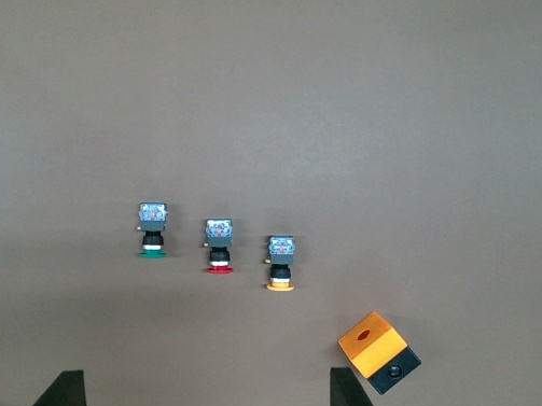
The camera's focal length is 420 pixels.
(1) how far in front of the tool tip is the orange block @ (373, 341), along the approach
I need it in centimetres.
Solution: Roughly 37 centimetres ahead of the tips.
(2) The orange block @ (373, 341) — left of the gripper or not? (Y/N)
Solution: N.
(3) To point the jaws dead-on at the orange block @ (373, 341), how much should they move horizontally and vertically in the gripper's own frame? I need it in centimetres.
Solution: Move 20 centimetres to the right and 14 centimetres down.
